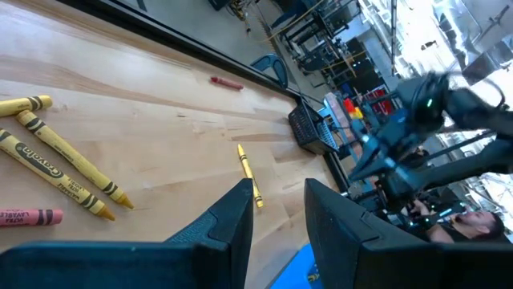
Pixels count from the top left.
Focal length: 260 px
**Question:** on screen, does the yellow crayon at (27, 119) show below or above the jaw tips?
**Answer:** above

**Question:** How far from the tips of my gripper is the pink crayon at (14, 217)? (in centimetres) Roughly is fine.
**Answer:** 14 centimetres

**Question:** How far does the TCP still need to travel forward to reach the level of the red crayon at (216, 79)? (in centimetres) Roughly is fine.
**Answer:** 33 centimetres

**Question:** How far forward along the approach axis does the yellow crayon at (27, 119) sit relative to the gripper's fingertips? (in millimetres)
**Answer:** 63 millimetres

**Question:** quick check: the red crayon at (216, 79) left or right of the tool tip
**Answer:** left

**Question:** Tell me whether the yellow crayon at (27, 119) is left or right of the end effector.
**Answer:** left

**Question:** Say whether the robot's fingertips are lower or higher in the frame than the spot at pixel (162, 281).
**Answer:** higher

